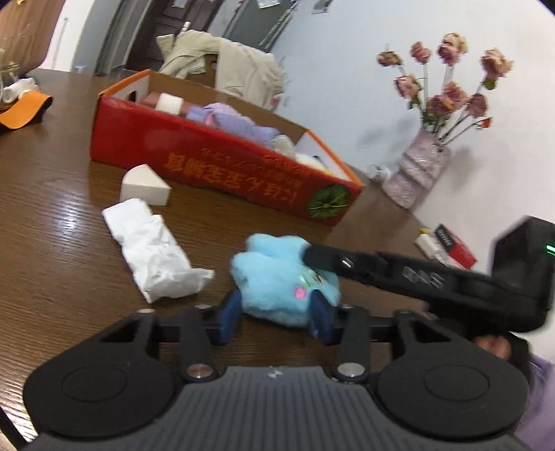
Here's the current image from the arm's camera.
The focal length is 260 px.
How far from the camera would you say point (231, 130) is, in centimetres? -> 33.5 cm.
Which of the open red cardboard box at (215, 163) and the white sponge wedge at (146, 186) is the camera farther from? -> The open red cardboard box.
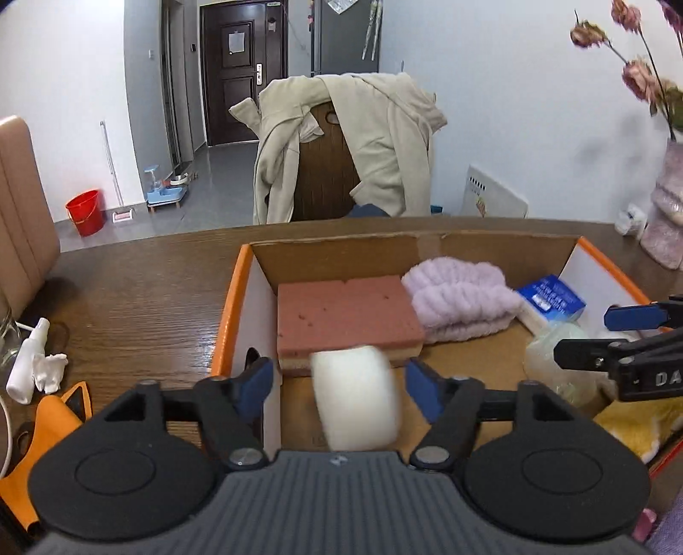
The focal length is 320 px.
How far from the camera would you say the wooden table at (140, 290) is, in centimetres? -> 28.8 cm.
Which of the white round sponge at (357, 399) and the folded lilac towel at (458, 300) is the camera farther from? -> The folded lilac towel.
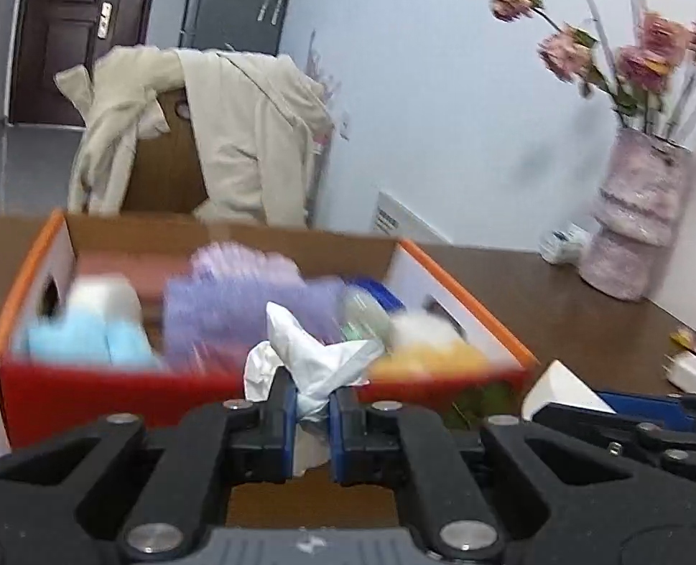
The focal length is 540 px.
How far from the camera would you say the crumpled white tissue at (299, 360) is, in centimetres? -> 14.9 cm.
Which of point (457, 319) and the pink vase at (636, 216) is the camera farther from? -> The pink vase at (636, 216).
